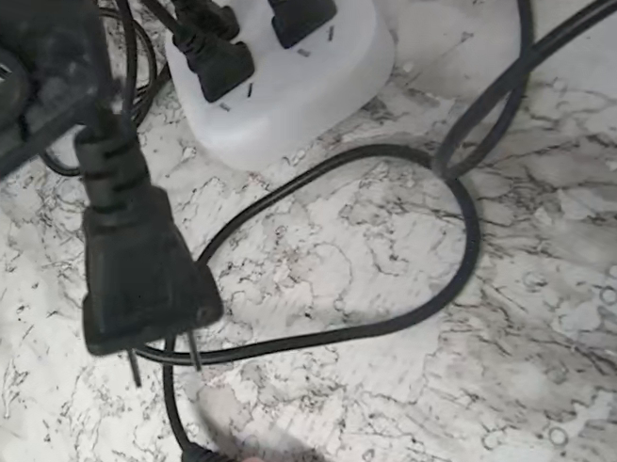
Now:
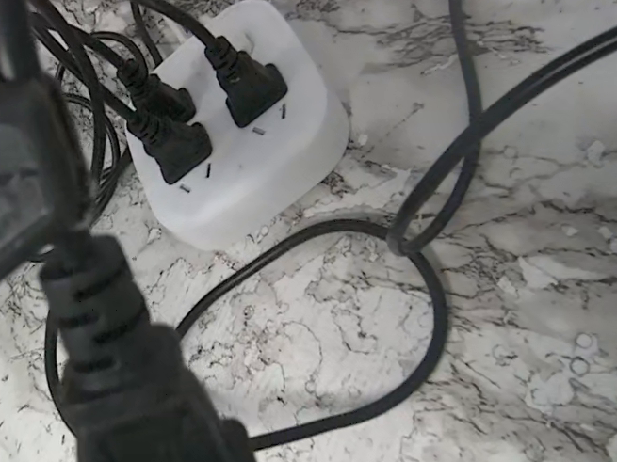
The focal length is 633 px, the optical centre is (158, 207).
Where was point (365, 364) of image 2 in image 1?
[395, 286]
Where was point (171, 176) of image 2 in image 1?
[212, 93]
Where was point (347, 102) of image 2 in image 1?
[394, 28]
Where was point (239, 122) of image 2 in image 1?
[284, 42]
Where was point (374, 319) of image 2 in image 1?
[406, 243]
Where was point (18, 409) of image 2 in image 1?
[47, 315]
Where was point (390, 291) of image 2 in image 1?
[425, 217]
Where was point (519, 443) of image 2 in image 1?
[542, 365]
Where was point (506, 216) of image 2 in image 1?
[548, 149]
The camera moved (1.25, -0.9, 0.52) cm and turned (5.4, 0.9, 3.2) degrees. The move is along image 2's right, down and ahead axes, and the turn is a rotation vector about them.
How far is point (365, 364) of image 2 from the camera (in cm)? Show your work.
Match in image 1: (395, 286)
Lens distortion: small, but non-square pixels can throw off triangulation
Depth ~ 24.9 cm
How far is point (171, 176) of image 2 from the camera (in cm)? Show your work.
Match in image 1: (212, 93)
Lens distortion: small, but non-square pixels can throw off triangulation
Depth ~ 29.7 cm
